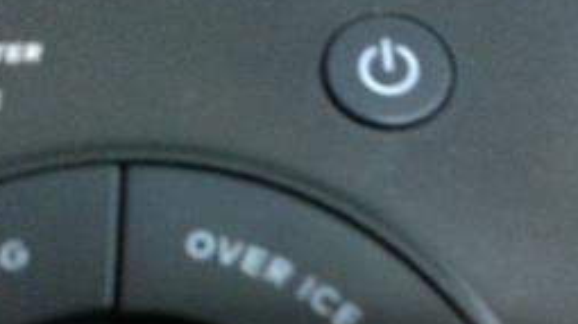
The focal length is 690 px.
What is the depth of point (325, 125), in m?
0.062
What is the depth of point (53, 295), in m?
0.055
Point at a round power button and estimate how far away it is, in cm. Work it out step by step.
Position in the image: (391, 73)
Edge pixels: (327, 71), (452, 71)
Span in pixels = 452 − 327 = 125 px
True span ≈ 1.2 cm
Distance from the camera = focal length × true span ÷ span in pixels = 690 × 1.2 ÷ 125 = 6.6 cm
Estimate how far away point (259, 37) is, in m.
0.065
